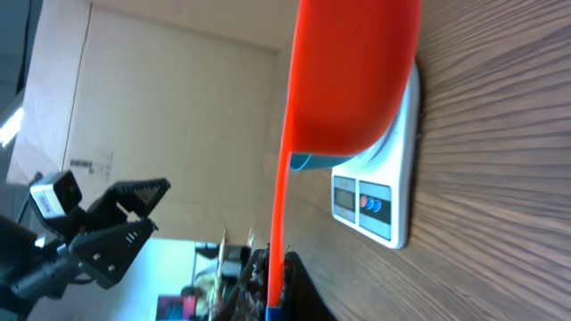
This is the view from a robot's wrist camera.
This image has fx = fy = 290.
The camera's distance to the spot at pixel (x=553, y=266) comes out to 164 mm.
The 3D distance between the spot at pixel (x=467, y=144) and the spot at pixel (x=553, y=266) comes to 99 mm.
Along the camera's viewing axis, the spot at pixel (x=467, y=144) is 231 mm out.
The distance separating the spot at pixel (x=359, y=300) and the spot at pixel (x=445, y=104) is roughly 245 mm.
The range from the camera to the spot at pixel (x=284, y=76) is 932 mm.
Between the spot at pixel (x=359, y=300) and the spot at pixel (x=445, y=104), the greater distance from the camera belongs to the spot at pixel (x=359, y=300).
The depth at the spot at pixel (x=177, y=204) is 1083 mm.
